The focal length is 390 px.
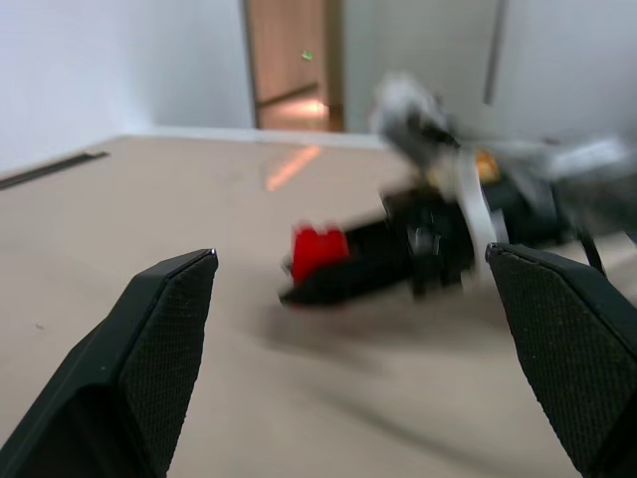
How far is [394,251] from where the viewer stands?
8.19 inches

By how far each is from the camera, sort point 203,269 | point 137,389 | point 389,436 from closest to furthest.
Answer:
1. point 137,389
2. point 203,269
3. point 389,436

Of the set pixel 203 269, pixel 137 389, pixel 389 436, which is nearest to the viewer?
pixel 137 389

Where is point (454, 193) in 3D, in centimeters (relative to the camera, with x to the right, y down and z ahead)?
(6.9, -2.3, 20.0)

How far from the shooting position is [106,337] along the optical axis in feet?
0.207

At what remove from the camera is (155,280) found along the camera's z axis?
7.7 cm

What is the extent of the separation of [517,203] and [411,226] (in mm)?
53

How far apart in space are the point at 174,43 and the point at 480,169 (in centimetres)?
88.3

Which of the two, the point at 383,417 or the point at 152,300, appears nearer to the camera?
the point at 152,300

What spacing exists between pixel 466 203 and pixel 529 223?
0.036 m

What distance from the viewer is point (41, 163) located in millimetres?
638

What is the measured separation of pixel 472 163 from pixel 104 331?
0.185m

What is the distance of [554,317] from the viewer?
7.5cm

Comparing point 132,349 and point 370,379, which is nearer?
point 132,349

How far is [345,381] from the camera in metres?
0.205

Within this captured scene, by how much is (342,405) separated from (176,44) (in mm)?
925

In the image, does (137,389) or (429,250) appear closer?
(137,389)

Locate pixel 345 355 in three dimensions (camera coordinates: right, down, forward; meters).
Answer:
(0.015, 0.066, 0.222)

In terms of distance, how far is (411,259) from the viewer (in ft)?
0.663

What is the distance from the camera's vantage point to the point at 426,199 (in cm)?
20.7

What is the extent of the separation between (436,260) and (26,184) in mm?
597

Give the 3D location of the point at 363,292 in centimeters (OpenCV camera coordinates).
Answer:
(2.4, 2.9, 21.4)

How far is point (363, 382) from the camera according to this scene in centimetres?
20.4
